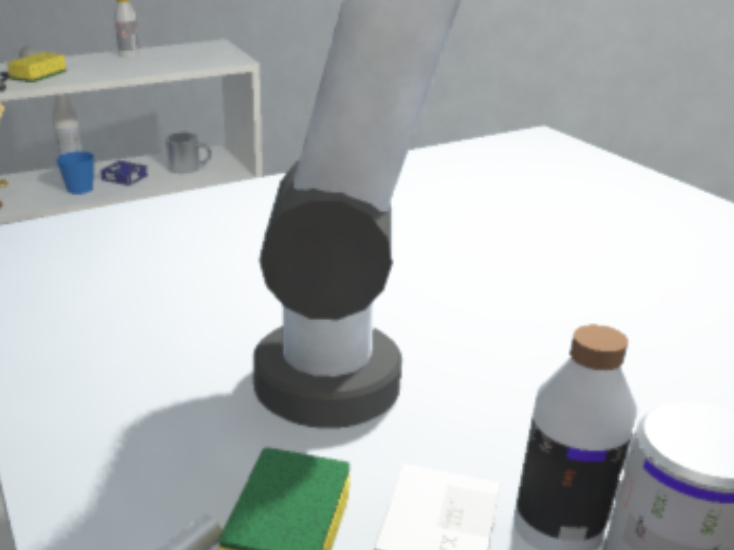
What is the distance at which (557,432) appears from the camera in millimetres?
503

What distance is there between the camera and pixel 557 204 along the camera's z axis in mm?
1066

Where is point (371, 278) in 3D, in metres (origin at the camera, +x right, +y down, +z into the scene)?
(0.002, 0.003, 0.595)

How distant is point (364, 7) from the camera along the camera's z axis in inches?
21.12

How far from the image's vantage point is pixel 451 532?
0.52m

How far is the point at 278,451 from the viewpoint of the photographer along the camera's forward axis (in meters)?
0.57

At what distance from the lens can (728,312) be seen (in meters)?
0.84

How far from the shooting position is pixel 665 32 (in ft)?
7.85

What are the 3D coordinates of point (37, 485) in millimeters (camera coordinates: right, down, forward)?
(-239, 152, 569)

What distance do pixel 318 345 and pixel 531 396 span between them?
187mm

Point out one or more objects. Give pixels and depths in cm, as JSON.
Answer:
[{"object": "can", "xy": [690, 510], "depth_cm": 46.0}]

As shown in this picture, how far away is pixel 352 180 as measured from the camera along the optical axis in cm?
57.8
